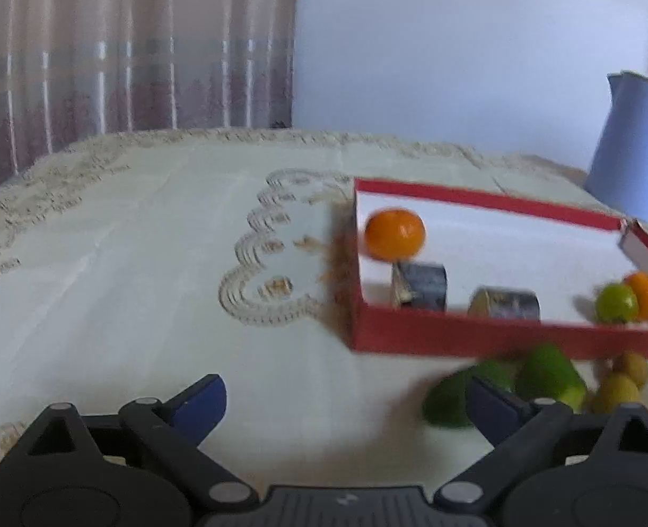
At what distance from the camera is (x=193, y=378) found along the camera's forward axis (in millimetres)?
184

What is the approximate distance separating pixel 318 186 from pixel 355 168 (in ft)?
0.268

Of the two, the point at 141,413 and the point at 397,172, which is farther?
the point at 397,172

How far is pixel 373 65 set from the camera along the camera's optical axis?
112.2cm

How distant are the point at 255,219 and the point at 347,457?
230mm

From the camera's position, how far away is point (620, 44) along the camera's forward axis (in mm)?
750

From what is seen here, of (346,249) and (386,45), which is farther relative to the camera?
(386,45)

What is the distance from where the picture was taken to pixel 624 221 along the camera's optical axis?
0.341 meters

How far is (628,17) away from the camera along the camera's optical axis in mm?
693

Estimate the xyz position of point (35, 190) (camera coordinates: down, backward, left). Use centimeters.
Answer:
(-9.6, -39.2, 36.1)

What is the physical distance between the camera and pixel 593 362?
0.201 m

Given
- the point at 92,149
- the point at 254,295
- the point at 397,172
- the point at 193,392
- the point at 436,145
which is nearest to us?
the point at 193,392

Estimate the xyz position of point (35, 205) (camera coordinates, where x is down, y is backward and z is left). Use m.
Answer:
(-0.069, -0.350, 0.321)

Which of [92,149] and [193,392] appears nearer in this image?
[193,392]

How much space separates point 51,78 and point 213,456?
836 millimetres

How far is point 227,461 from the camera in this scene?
0.145 metres

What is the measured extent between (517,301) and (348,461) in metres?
0.126

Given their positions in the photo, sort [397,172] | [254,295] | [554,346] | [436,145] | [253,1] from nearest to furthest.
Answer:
[554,346], [254,295], [397,172], [436,145], [253,1]

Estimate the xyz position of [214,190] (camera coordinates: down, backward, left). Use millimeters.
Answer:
(-75, -392, 113)

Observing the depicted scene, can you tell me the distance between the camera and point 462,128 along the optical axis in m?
1.103

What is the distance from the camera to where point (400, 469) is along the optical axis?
147mm

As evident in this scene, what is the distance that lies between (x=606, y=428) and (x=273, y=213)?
0.315m

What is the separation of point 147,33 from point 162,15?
0.055 meters
